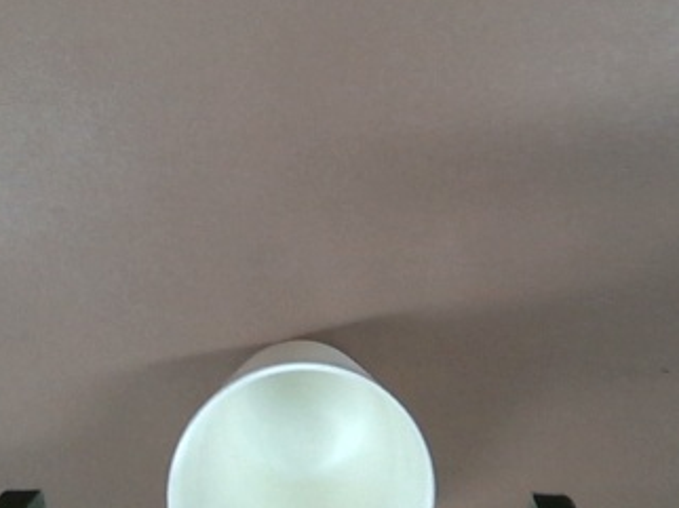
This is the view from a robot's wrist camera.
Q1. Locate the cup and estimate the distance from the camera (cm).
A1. x=300, y=492, 31.1 cm

